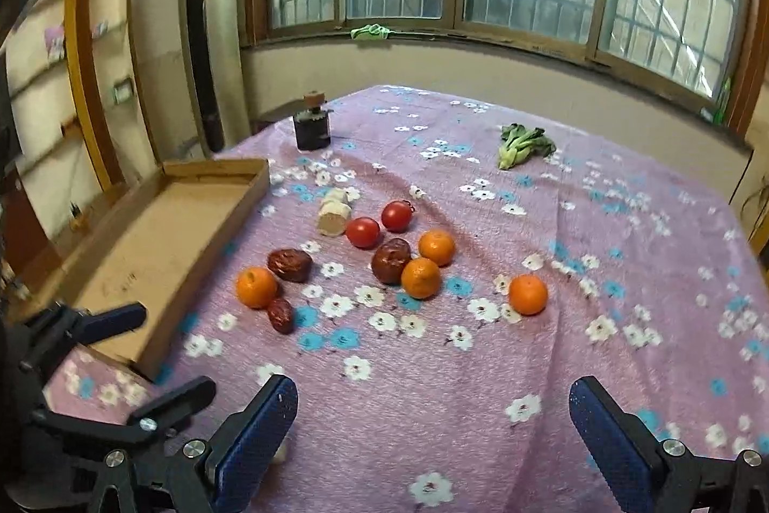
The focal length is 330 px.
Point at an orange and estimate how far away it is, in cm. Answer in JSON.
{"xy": [529, 294], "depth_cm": 25.8}
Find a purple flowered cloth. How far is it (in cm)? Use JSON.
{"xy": [439, 478], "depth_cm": 17.7}
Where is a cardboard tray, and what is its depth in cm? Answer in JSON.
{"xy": [152, 250], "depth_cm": 28.1}
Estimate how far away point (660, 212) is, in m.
0.42
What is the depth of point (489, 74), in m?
1.16
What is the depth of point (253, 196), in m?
0.34
